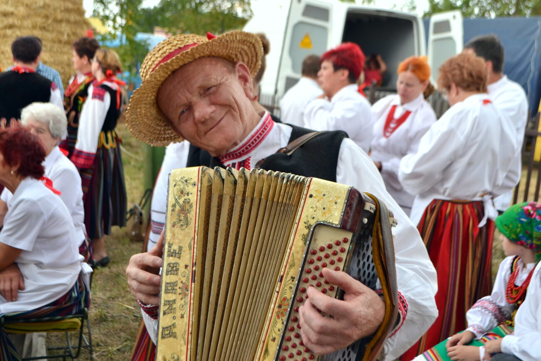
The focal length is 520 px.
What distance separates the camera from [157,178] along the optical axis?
236 centimetres

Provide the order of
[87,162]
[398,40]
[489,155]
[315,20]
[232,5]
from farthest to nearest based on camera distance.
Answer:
[232,5]
[398,40]
[315,20]
[87,162]
[489,155]

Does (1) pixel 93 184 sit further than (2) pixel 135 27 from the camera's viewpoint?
No

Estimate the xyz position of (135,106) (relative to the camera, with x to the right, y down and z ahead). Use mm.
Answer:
(-491, -267, 1880)

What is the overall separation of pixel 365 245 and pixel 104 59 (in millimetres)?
4146

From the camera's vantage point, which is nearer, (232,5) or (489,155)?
(489,155)

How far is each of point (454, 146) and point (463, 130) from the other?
0.11 metres

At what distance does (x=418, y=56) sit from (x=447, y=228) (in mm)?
6015

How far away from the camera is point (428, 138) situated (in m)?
3.32

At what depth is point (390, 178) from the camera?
411cm

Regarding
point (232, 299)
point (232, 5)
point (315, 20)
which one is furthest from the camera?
point (232, 5)

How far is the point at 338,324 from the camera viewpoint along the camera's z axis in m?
1.19

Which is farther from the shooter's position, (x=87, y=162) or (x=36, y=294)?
(x=87, y=162)

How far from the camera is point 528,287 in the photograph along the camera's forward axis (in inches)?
89.0

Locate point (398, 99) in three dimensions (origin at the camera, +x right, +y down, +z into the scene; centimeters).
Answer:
(110, -70, 449)

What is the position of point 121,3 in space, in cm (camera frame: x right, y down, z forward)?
(-213, -252, 742)

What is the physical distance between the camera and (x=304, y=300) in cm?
123

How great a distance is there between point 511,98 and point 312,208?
3.44 metres

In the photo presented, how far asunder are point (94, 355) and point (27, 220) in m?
1.27

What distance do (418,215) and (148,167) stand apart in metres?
3.21

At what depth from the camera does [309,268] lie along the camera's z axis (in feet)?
4.02

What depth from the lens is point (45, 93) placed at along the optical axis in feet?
15.4

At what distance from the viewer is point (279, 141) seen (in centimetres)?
190
